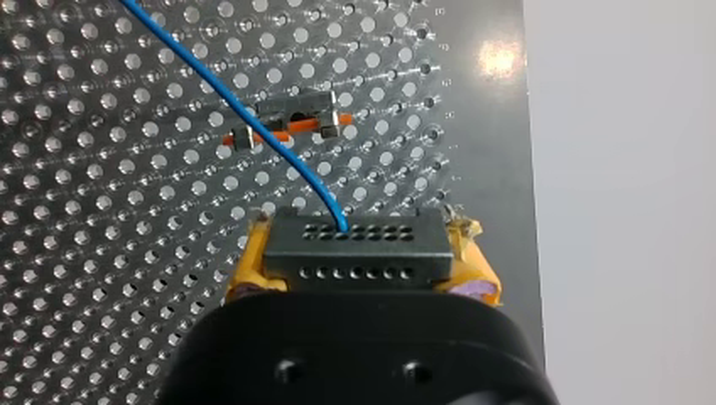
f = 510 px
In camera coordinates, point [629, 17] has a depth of 36.3 cm.
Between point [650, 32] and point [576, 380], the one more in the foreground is point [650, 32].
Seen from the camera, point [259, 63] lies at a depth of 32.9 cm.
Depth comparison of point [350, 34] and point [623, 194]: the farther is point [623, 194].
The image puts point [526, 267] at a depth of 38.4 cm.
